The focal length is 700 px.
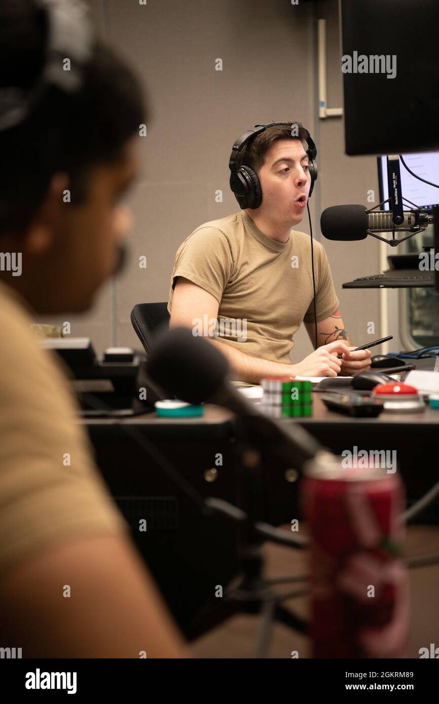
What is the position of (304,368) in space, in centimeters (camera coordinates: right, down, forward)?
(20, 4, 165)

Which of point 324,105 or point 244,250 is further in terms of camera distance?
point 324,105

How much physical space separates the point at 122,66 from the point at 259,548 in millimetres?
391

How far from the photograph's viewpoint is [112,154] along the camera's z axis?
476mm

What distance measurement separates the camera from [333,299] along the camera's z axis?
7.62 feet

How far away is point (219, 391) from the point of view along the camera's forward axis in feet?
2.01

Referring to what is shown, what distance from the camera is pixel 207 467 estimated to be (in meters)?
1.02

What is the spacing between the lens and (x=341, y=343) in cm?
172

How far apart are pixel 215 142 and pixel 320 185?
63 cm

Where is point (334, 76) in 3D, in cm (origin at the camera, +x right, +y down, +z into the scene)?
(62, -148, 375)

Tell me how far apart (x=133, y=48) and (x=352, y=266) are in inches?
67.3

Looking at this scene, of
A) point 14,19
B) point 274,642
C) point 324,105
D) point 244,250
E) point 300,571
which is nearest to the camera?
point 14,19

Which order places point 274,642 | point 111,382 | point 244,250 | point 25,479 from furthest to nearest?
point 244,250
point 111,382
point 274,642
point 25,479

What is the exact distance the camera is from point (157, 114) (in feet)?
12.1

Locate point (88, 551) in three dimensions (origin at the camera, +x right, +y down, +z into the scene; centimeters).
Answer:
(-7, 10, 36)

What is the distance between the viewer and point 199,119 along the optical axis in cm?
388

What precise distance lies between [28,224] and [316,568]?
288 mm

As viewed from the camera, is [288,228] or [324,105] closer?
[288,228]

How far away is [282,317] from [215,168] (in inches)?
77.4

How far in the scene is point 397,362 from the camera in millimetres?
1634

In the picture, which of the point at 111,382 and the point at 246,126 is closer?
the point at 111,382

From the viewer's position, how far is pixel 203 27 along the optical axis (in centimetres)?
381

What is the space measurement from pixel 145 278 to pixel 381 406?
3033 millimetres
